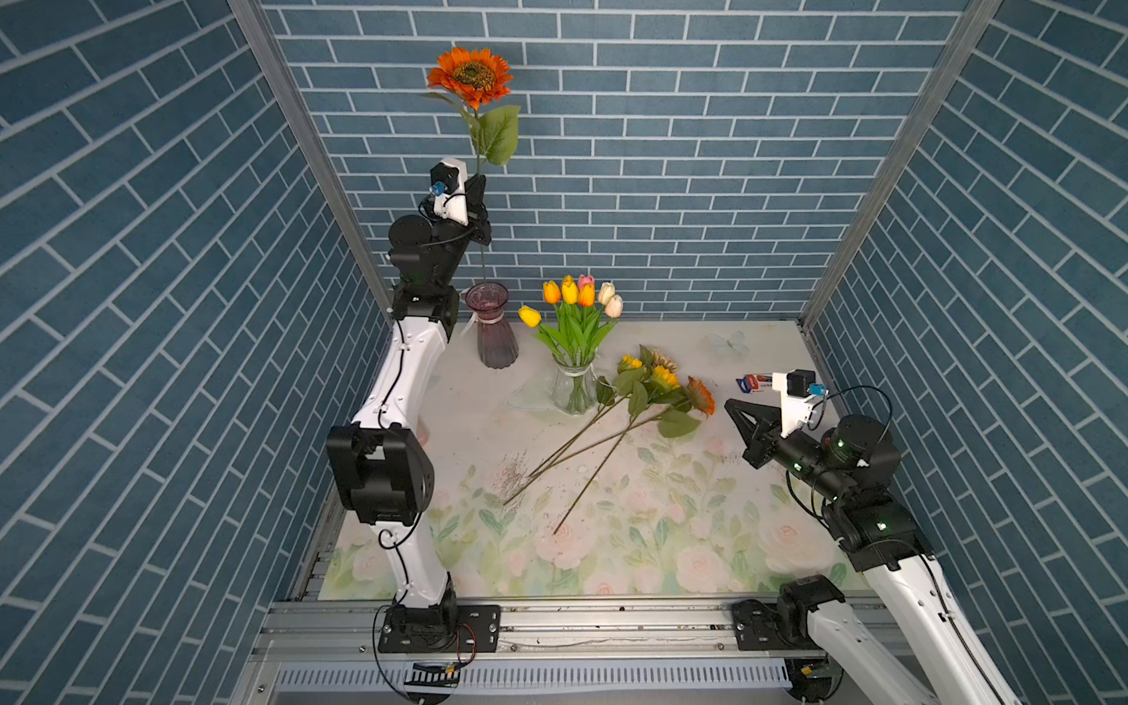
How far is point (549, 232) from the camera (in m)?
1.045
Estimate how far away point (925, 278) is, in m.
0.853
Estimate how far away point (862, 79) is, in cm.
80.5
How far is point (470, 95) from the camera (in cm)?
55.4
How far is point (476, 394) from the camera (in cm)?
109.0
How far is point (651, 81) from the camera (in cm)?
80.0
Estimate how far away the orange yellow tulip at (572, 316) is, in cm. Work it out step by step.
Endpoints: (568, 274), (575, 358)
Physical span ≈ 18.2 cm
Span in pixels = √((575 − 568)² + (358 − 274)²) = 84 px
Focal length ≈ 430 px
Depth = focal length × physical span ÷ span in pixels = 430 × 18.2 ÷ 84 = 93.2 cm
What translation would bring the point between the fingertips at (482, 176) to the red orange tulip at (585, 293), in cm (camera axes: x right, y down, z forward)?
17.0, 17.4, 12.9
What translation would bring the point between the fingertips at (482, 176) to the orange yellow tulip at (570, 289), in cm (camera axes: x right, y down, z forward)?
14.0, 16.3, 14.4
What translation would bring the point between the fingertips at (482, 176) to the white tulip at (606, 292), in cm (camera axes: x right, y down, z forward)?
21.1, 16.8, 15.2
